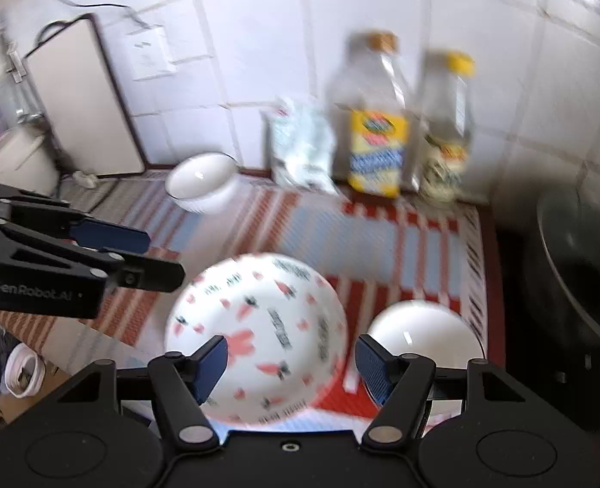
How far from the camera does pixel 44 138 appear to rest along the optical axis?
536mm

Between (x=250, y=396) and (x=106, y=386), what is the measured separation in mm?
233

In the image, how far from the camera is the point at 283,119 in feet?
1.48

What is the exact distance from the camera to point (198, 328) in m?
0.32

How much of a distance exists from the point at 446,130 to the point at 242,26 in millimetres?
304

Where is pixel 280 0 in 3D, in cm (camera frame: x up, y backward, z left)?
(31.9, -32.4, 2.1)

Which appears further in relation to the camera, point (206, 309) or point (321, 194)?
point (321, 194)

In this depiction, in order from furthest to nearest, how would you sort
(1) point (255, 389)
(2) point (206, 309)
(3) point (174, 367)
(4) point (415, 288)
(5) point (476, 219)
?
(5) point (476, 219) > (4) point (415, 288) > (2) point (206, 309) > (1) point (255, 389) > (3) point (174, 367)

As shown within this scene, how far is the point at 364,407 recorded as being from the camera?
0.28 metres

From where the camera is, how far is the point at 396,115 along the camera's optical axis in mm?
347

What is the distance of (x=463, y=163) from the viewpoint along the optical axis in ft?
1.19

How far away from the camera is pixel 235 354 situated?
30.6 centimetres

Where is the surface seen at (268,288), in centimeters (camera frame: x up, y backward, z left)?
(-4.9, -35.0, 3.5)

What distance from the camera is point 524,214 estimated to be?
435 millimetres

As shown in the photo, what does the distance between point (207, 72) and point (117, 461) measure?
51.1 centimetres

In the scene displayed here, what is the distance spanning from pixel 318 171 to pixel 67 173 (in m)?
0.63

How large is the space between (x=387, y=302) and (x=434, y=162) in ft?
0.61

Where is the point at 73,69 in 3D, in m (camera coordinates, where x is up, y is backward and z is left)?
(0.353, -0.430, 0.430)

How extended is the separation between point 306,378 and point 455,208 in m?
0.34

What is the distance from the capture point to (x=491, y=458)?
0.135ft

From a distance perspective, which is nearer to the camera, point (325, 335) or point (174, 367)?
point (174, 367)

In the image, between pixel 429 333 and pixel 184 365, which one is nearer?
pixel 184 365

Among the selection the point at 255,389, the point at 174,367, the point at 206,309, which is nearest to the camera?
the point at 174,367
